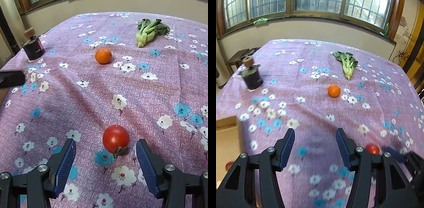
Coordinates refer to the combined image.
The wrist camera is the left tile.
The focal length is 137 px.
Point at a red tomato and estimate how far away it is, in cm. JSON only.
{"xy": [115, 138], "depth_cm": 13.5}
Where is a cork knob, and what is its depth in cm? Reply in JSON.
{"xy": [29, 32], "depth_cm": 30.3}
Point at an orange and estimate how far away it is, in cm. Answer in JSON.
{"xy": [103, 55], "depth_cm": 24.6}
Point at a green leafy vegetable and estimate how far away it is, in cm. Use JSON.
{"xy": [149, 31], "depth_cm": 28.8}
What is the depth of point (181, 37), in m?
0.299
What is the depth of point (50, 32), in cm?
47.4
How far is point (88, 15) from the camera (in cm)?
53.4
